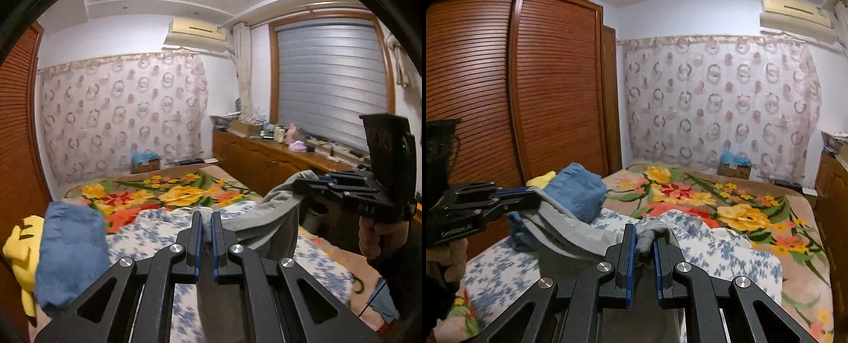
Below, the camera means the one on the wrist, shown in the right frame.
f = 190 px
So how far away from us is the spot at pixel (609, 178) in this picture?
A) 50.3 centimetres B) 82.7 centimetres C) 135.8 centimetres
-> C
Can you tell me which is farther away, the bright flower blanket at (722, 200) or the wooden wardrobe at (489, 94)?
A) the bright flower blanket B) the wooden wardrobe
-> A
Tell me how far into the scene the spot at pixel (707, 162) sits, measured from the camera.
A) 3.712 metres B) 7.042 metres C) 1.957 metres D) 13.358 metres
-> C
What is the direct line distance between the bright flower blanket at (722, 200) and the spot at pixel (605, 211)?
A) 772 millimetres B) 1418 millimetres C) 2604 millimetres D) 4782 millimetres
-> A
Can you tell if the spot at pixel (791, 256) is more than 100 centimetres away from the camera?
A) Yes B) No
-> B
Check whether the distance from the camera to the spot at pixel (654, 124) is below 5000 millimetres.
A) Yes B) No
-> A
